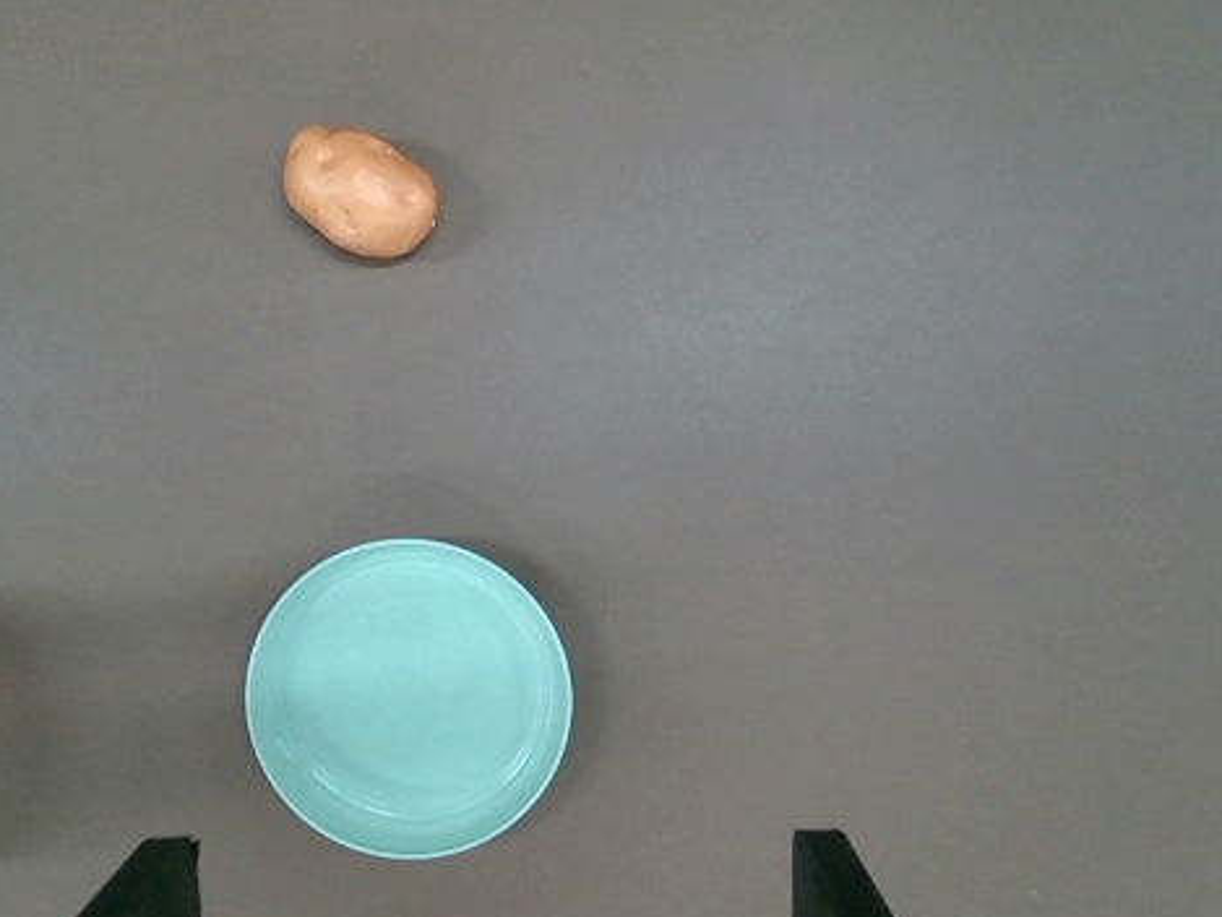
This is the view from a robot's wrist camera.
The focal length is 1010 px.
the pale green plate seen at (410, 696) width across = 20 cm.
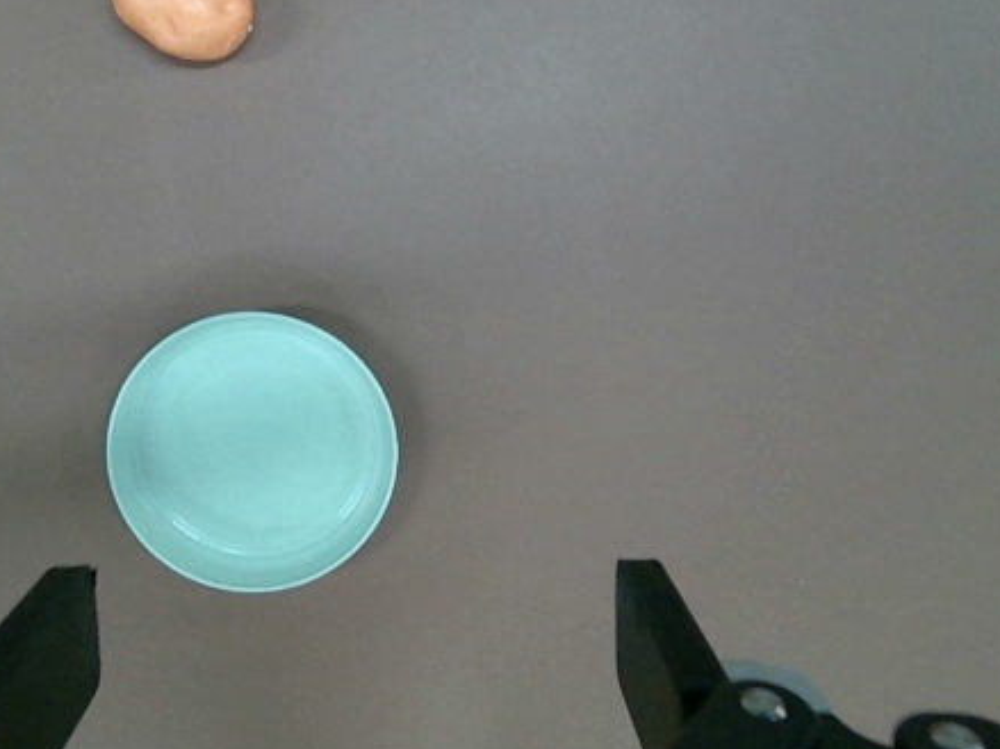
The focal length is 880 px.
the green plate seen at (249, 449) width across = 20 cm.
